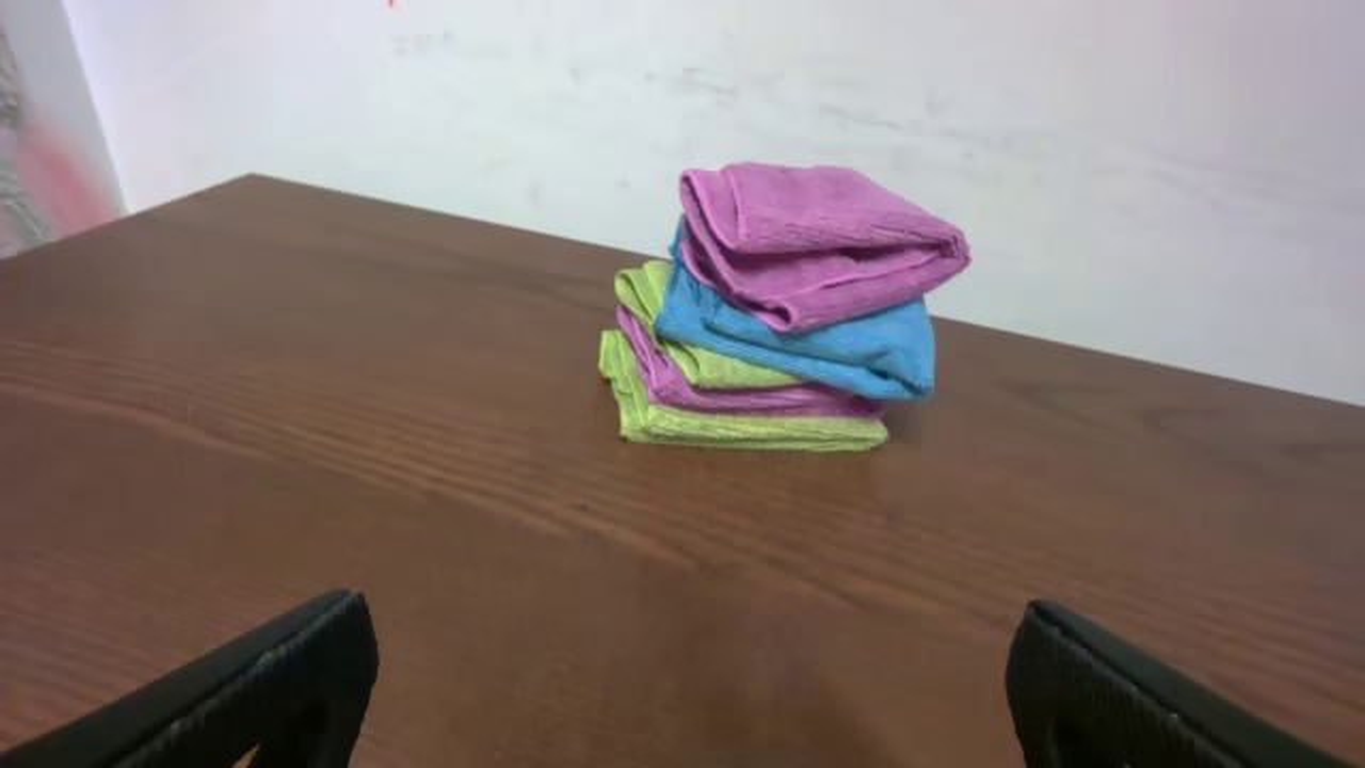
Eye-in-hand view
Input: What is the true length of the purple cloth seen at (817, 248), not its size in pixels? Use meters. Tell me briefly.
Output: A ruler laid along the purple cloth seen at (817, 248) would read about 0.160 m.
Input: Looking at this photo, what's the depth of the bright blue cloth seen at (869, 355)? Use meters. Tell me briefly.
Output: Measured from the camera, the bright blue cloth seen at (869, 355) is 0.368 m away.
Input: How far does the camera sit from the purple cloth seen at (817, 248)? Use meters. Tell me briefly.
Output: The purple cloth seen at (817, 248) has a depth from the camera of 0.362 m.
